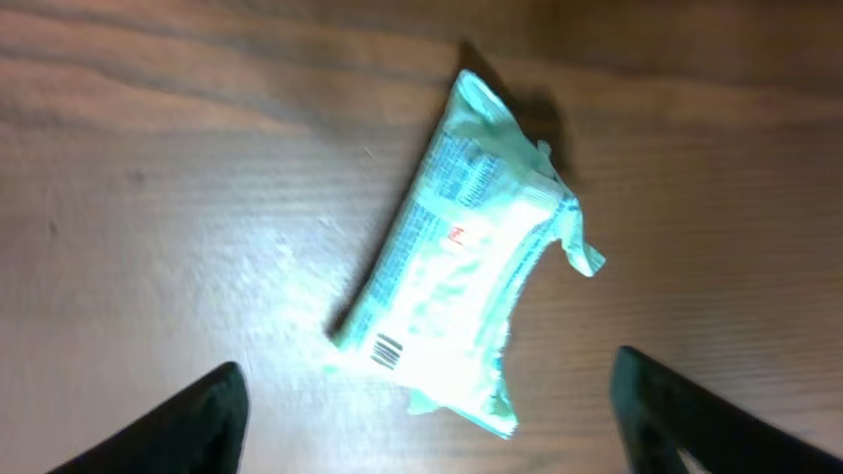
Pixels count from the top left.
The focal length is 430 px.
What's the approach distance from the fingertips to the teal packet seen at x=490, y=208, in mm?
Projected onto the approach axis, the distance from the fingertips to the teal packet seen at x=490, y=208 comes to 61 mm.
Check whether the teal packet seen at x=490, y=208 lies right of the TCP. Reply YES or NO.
YES
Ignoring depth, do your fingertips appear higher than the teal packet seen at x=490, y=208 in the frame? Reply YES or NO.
NO.
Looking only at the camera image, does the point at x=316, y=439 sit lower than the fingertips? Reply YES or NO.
YES.
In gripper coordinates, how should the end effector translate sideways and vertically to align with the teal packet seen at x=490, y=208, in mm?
To center the teal packet seen at x=490, y=208 on the tool axis, the gripper moves 24 mm to the right and 20 mm up.
